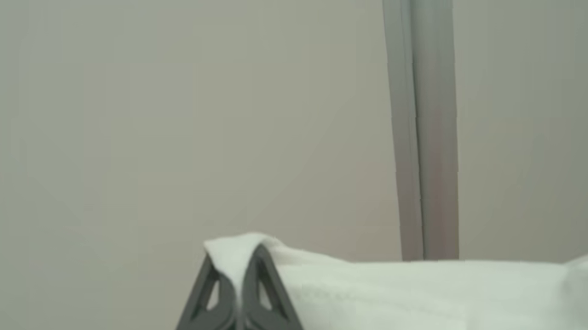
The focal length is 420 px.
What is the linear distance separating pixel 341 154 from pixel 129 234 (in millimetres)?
190

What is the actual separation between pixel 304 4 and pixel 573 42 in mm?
262

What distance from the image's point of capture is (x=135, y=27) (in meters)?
0.299

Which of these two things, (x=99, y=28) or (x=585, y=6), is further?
(x=585, y=6)

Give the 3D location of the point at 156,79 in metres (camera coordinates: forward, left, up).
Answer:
(0.308, 0.101, 0.063)

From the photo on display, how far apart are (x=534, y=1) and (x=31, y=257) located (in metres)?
0.475

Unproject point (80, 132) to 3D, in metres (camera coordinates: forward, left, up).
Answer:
(0.295, 0.155, 0.025)

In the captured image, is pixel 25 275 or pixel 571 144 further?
pixel 571 144

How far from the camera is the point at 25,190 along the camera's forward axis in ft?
0.940

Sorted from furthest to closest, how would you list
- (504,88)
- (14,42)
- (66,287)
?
(504,88) > (66,287) > (14,42)

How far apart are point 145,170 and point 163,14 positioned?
0.372 feet

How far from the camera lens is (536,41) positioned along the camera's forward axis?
1.349 ft

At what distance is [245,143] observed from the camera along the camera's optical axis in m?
0.339

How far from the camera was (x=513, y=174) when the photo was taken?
0.427m

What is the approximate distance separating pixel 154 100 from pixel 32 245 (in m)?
0.145

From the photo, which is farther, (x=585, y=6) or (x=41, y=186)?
(x=585, y=6)

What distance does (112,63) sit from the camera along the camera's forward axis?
0.973 ft

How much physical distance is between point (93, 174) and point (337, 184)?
0.667ft

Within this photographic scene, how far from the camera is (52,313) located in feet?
0.997

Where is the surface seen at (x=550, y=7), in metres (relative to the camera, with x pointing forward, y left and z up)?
(0.411, -0.228, 0.139)

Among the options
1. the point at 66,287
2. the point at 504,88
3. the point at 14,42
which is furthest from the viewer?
the point at 504,88

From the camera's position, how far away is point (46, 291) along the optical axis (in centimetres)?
30.0

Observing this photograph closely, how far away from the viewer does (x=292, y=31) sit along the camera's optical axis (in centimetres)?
34.1
